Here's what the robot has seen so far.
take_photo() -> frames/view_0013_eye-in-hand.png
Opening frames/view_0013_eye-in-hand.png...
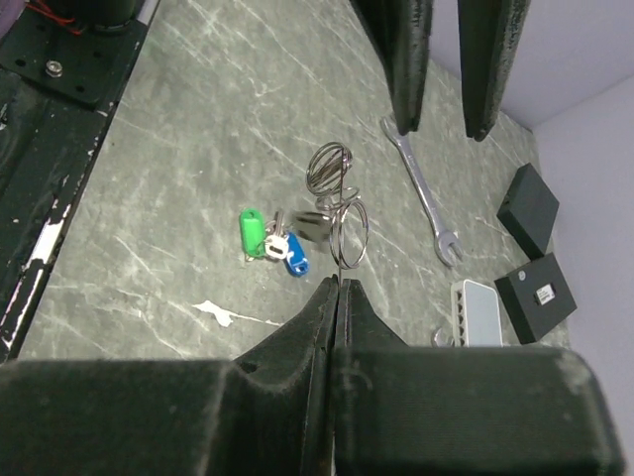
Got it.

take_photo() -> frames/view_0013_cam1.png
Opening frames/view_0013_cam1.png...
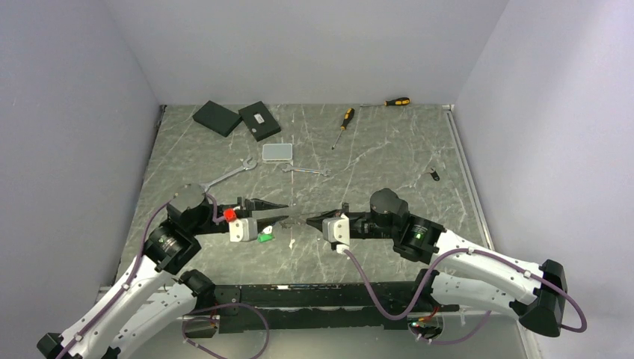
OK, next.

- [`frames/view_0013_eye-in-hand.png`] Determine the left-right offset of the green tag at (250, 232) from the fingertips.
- 9.6 centimetres left
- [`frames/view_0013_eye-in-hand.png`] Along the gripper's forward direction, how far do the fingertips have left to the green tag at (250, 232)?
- Approx. 17.9 centimetres
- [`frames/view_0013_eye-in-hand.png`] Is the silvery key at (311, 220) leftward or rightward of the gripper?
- Left
